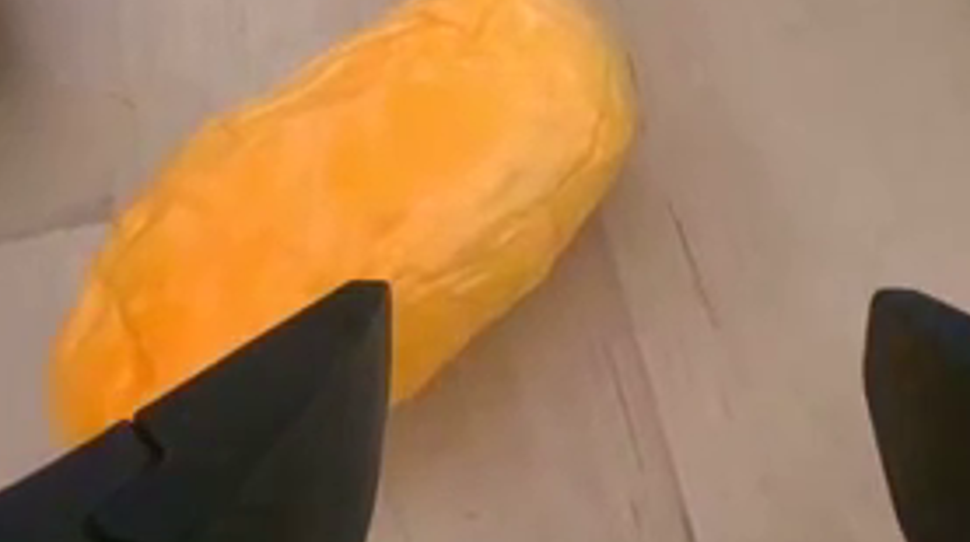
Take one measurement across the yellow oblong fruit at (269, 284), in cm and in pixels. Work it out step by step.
True size ≈ 10.8 cm
Edge pixels: (51, 421), (627, 61)
Size in pixels = √((627 − 51)² + (421 − 61)²) = 679 px
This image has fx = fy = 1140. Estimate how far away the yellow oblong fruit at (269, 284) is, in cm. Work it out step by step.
Distance = focal length × true size ÷ size in pixels = 1140 × 10.8 ÷ 679 = 18.1 cm
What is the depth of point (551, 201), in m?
0.18
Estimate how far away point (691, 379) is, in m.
0.21
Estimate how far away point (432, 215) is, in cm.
17.0
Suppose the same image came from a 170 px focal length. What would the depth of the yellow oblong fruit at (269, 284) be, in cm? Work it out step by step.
Distance = focal length × true size ÷ size in pixels = 170 × 10.8 ÷ 679 = 2.7 cm
